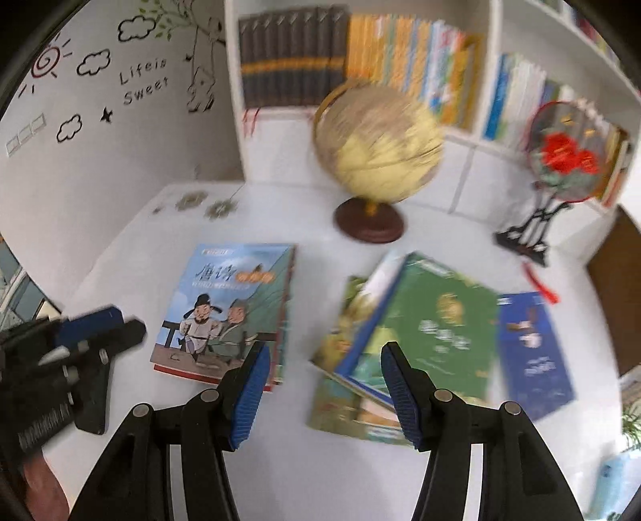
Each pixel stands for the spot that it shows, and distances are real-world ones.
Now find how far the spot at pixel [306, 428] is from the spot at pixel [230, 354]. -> Approx. 123 mm
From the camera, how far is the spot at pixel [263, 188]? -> Approx. 551 mm
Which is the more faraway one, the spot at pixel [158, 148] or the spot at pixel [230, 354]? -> The spot at pixel [158, 148]
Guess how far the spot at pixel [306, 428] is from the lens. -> Approx. 241 mm
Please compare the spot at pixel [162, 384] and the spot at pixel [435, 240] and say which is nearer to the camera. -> The spot at pixel [162, 384]
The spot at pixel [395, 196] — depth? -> Approx. 331 mm
